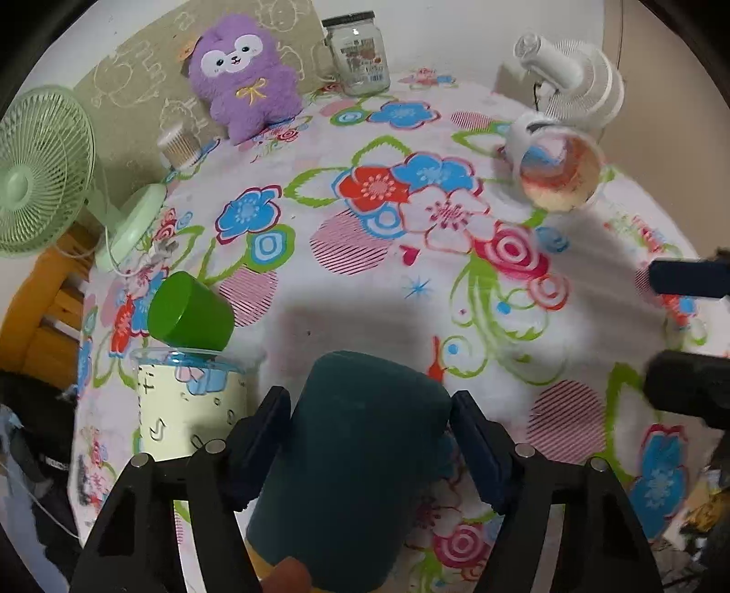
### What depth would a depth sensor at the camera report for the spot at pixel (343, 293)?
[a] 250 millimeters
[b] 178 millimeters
[b] 178 millimeters

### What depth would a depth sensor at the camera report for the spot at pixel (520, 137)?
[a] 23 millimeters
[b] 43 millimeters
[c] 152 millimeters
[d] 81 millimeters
[c] 152 millimeters

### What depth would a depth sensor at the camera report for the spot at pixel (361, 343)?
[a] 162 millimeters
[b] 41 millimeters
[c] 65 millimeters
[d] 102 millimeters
[a] 162 millimeters

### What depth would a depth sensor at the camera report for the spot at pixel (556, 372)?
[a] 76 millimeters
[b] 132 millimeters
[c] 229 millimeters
[b] 132 millimeters

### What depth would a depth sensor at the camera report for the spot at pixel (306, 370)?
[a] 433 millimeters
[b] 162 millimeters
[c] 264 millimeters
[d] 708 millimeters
[b] 162 millimeters

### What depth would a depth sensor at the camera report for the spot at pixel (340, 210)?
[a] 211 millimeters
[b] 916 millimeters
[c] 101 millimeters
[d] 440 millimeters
[a] 211 millimeters

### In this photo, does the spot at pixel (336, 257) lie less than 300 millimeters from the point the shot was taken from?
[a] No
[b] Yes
[b] Yes

